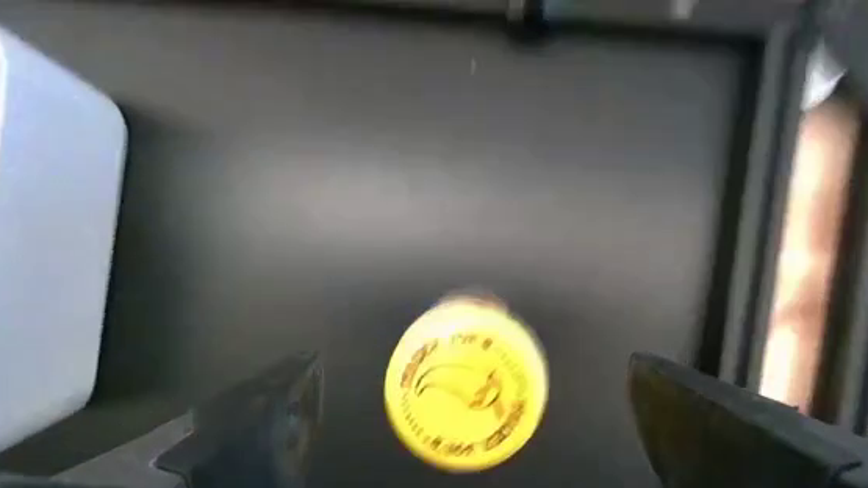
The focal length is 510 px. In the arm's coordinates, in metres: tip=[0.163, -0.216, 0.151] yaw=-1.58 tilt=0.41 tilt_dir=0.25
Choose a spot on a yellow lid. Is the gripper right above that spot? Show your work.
Yellow lid: pixel (468, 385)
Going straight down, the gripper lands at: (480, 352)
Gap right in the image ≈ -0.003 m
Gap up in the image ≈ -0.009 m
Image right, in the arm's axes = (cos(yaw), sin(yaw)) = (cos(-1.58), sin(-1.58)) = (-0.009, -1.000)
Image up, in the arm's axes = (-sin(yaw), cos(yaw)) = (1.000, -0.009)
Move = gap right * image right + gap up * image up = -0.003 * (-0.009, -1.000) + (-0.009) * (1.000, -0.009) = (-0.009, 0.003) m
Goal = tip + move = (0.163, -0.216) + (-0.009, 0.003) = (0.154, -0.213) m
Length of the move = sqrt((-0.009)^2 + 0.003^2) = 0.009 m
Lined up (within 0.02 m)? 0.009 < 0.02, so yes
